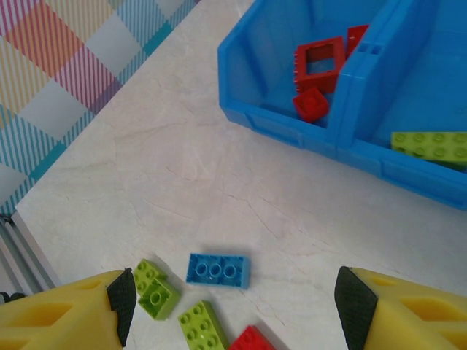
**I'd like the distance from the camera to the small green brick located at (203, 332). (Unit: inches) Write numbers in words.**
Eleven inches

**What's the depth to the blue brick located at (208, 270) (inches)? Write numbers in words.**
Twelve inches

